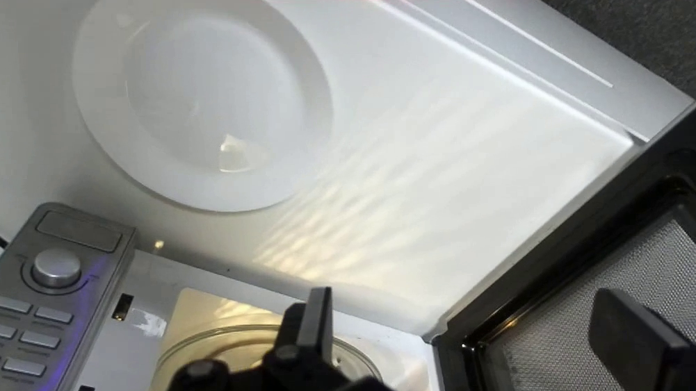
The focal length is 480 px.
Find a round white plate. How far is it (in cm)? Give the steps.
Location: (204, 100)
Edges: (78, 104), (330, 104)
Size in the image = 330 − 78 = 252 px
Physical size ≈ 18.6 cm
Depth = focal length × physical size ÷ size in the image = 480 × 18.6 ÷ 252 = 35.4 cm
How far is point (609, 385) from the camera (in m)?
0.394
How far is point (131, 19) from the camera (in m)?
0.320
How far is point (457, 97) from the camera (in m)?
0.379
